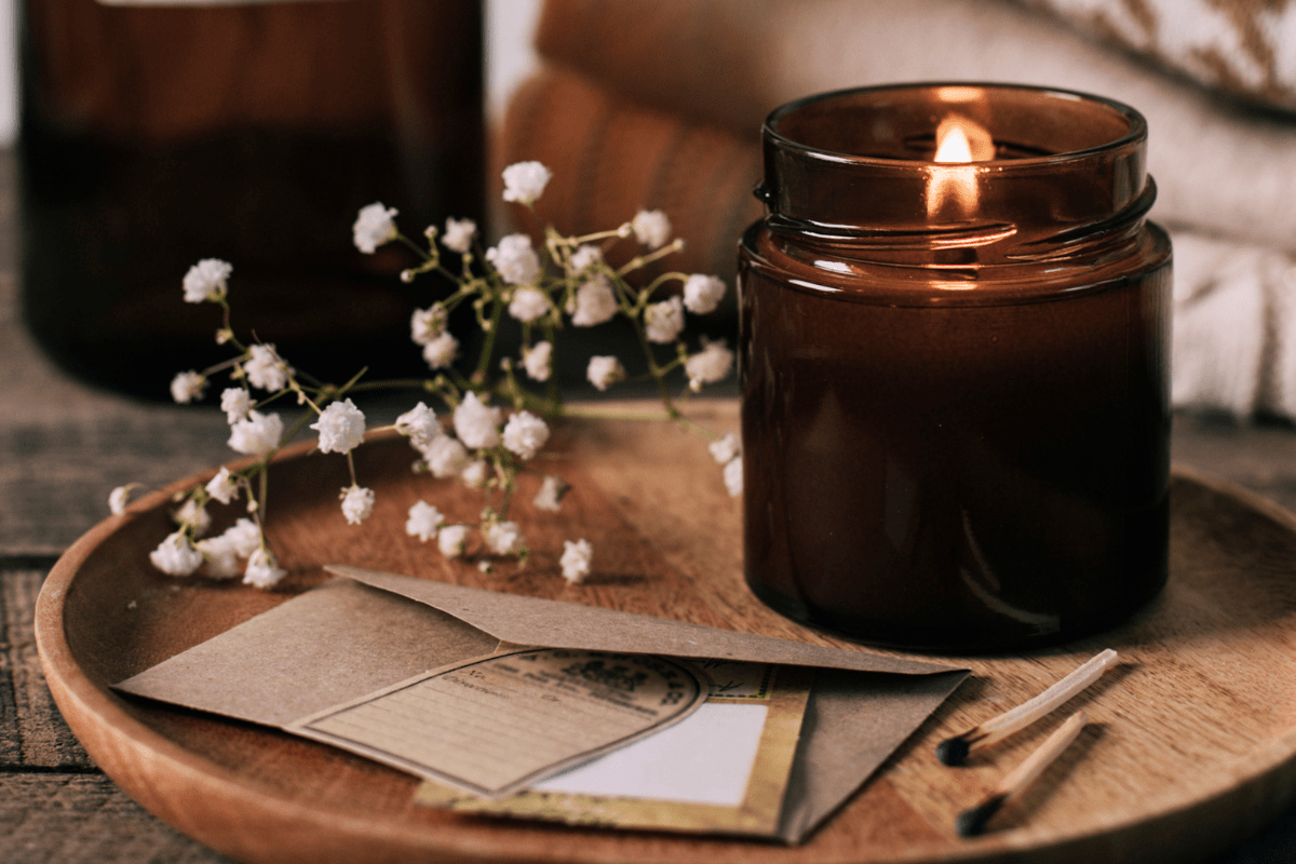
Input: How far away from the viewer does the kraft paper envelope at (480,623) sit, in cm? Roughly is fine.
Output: 34 centimetres
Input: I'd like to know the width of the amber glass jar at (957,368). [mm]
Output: 71 millimetres
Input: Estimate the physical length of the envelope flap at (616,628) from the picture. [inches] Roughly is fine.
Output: 4 inches
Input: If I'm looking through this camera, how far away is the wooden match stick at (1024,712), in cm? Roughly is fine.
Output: 33 centimetres
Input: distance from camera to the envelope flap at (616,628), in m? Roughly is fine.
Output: 0.35 metres
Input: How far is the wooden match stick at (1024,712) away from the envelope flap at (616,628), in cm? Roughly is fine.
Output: 7 centimetres
